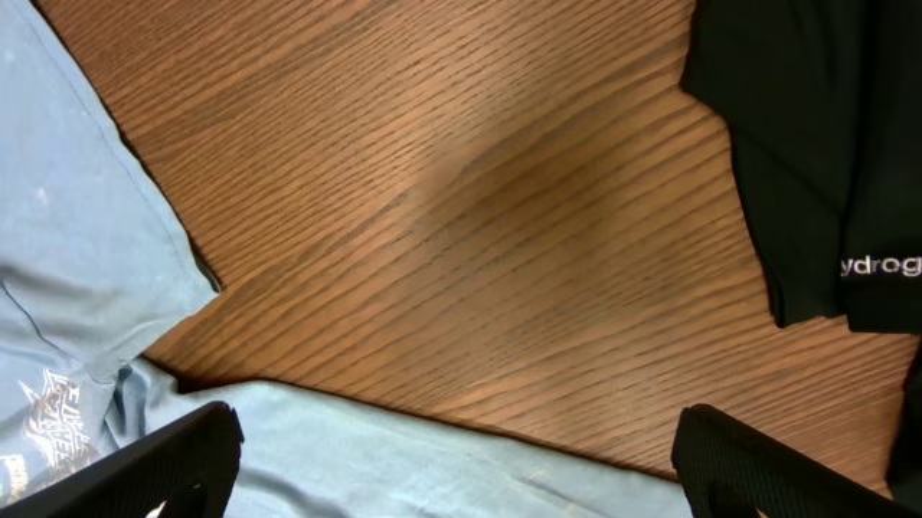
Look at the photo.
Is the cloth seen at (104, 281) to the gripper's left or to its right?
Left
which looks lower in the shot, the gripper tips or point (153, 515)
Point (153, 515)
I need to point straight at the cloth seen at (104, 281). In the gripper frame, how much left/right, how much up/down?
Left 8.5 inches, down 2.4 inches
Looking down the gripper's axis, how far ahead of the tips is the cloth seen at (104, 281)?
7.0 inches
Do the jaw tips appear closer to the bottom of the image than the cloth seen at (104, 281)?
Yes
